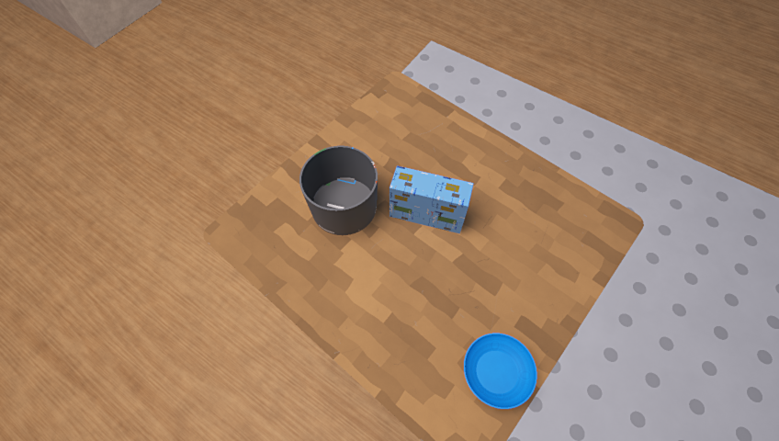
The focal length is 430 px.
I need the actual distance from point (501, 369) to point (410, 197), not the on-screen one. 23.5 centimeters
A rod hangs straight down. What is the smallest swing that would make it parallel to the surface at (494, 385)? 90°
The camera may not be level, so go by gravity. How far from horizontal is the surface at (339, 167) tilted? 87°
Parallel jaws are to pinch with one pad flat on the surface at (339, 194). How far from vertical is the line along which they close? 0°
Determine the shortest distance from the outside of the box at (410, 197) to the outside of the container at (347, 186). 1.8 centimeters
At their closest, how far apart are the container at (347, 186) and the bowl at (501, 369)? 20.9 centimeters
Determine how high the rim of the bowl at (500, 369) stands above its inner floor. 1.6 centimeters
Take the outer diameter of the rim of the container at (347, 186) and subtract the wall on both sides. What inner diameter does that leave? 9.5 centimeters
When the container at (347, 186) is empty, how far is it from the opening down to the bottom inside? 7.1 centimeters
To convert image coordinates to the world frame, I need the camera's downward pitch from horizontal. 62°
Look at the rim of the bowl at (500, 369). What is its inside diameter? 8.0 centimeters
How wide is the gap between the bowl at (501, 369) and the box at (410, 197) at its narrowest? 14.4 centimeters
